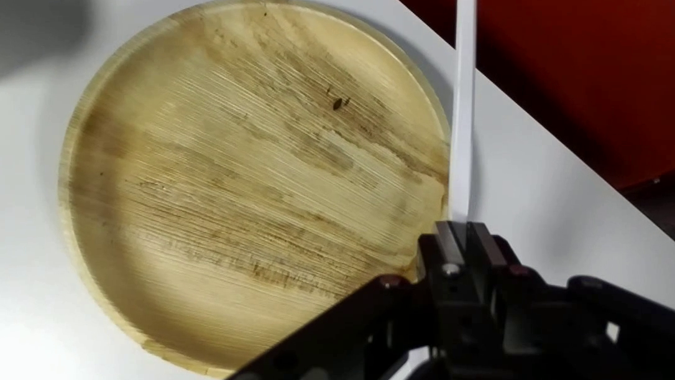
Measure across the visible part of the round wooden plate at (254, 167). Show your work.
True size ≈ 25.5 cm
Opposite edges: (75, 259), (423, 76)
Apparent size = √((423 − 75)² + (259 − 76)²) = 393 px
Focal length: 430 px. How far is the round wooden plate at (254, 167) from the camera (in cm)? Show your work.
Distance from the camera = focal length × true size / apparent size = 430 × 25.5 / 393 = 27.9 cm
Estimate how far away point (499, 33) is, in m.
0.43
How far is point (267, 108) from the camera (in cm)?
30.8
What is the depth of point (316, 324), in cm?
10.2
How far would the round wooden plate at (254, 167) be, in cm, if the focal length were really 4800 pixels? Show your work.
Distance from the camera = focal length × true size / apparent size = 4800 × 25.5 / 393 = 311.5 cm
